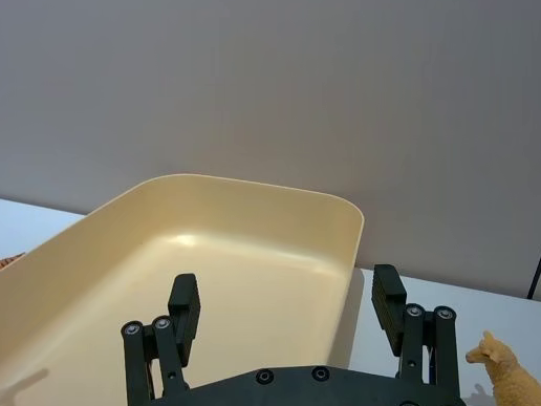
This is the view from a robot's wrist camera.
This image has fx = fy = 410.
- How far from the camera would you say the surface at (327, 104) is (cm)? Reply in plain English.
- Roughly 37.6 centimeters.
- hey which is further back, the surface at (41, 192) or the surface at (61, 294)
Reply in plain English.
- My answer is the surface at (41, 192).
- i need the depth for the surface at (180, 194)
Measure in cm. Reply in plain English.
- About 46.4 centimeters.
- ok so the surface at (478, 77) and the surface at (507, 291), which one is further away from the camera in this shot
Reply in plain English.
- Farther: the surface at (507, 291)
